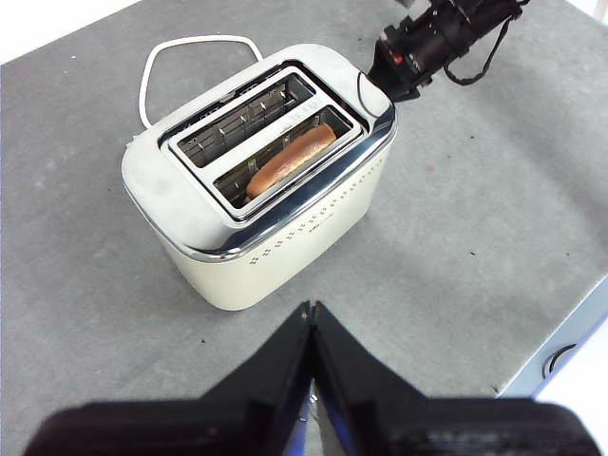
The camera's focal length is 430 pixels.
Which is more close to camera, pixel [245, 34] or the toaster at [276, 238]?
The toaster at [276, 238], it seems.
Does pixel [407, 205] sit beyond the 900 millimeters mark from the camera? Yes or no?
no
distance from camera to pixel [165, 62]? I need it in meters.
Somewhere near 0.666 meters.
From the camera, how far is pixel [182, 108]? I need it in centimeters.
Roughly 39.8 centimeters.
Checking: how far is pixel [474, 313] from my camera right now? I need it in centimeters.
It's roughly 51.8 centimeters from the lens.
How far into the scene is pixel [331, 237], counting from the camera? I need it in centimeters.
I'd say 50.1 centimeters.
